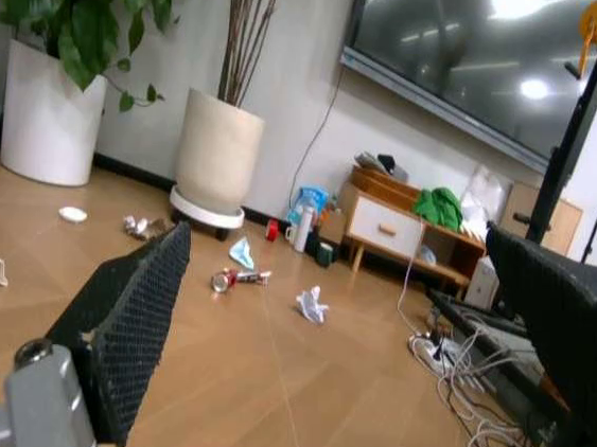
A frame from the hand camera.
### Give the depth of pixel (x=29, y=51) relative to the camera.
The distance between the lens and pixel (x=29, y=51) is 4.5 ft.

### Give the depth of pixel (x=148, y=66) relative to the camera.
The distance between the lens and pixel (x=148, y=66) is 6.4 ft.

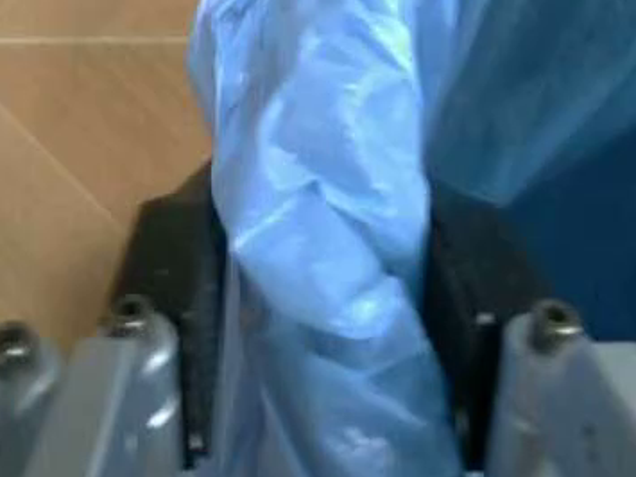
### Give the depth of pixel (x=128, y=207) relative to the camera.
The distance between the lens and pixel (x=128, y=207) is 1.2 ft.

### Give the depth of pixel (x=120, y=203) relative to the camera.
The distance between the lens and pixel (x=120, y=203) is 1.2 ft.

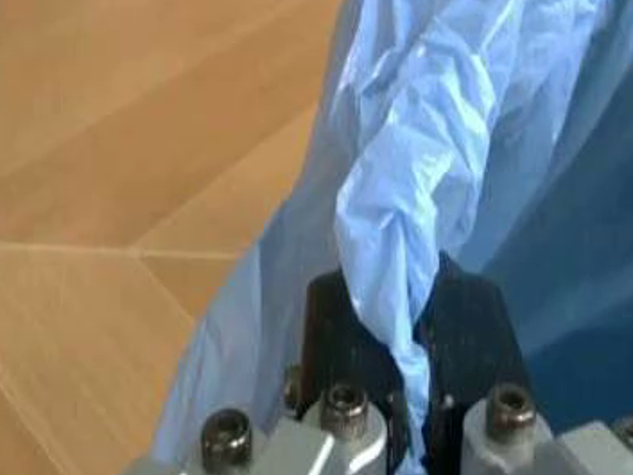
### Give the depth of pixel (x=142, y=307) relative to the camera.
The distance between the lens and pixel (x=142, y=307) is 1.7 ft.

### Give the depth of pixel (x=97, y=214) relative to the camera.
The distance between the lens and pixel (x=97, y=214) is 1.9 ft.

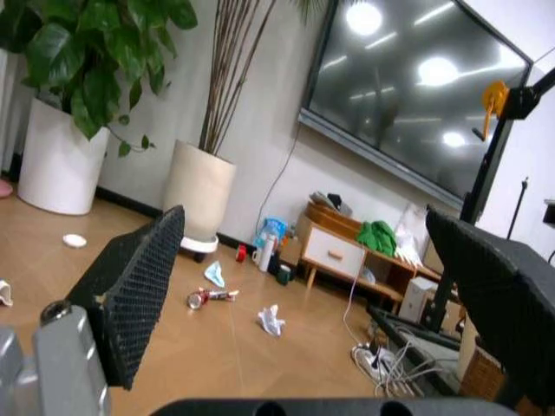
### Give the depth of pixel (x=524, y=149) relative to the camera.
The distance between the lens and pixel (x=524, y=149) is 8.8 ft.

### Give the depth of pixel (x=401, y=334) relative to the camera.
The distance between the lens and pixel (x=401, y=334) is 5.1 ft.

